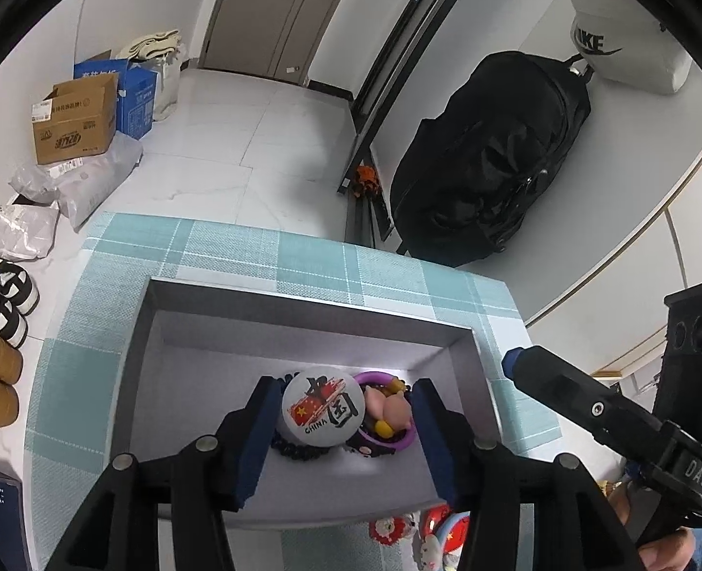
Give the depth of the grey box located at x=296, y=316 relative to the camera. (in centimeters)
14.4
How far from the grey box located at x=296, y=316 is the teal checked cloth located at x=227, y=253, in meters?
0.101
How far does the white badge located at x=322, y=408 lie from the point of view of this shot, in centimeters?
13.8
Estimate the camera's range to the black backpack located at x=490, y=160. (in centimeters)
37.6
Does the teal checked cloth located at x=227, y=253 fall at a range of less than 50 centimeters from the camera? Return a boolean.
true
